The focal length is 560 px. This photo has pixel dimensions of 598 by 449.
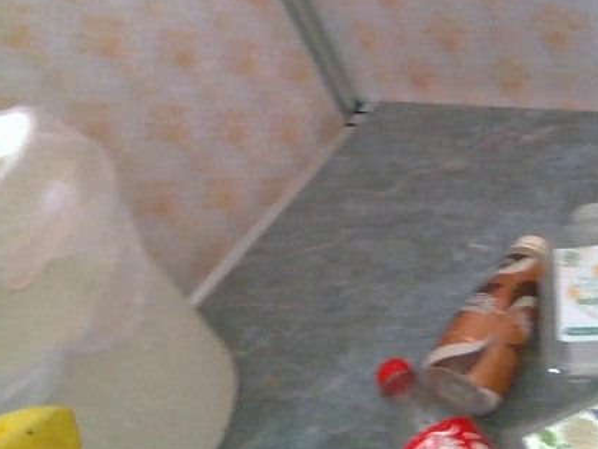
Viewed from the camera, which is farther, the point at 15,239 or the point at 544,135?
the point at 544,135

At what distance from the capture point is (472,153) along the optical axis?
0.638 meters

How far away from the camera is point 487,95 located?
69.6 centimetres

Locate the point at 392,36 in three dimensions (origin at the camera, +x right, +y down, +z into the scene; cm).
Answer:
(12.6, -25.3, 73.9)

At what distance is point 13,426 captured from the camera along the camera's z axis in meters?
0.086

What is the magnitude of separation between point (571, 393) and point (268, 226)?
0.450 metres

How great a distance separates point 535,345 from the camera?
425 millimetres

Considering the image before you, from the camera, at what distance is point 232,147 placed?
790mm

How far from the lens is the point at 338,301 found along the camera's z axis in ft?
1.892

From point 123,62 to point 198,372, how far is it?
37.9 cm

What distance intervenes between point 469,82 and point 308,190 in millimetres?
253

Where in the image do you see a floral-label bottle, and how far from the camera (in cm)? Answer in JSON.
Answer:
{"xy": [580, 441], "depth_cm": 31.3}

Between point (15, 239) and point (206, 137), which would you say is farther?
point (206, 137)

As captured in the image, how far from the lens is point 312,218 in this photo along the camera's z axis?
70.0 cm

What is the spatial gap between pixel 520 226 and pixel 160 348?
1.131 ft

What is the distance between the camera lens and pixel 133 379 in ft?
1.443

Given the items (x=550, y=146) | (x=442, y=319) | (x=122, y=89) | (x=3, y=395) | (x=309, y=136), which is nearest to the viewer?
(x=3, y=395)

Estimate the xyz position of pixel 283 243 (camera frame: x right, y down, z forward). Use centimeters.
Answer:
(-1.7, 2.3, 69.2)

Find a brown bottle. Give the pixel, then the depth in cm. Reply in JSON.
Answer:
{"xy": [488, 333], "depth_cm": 39.6}
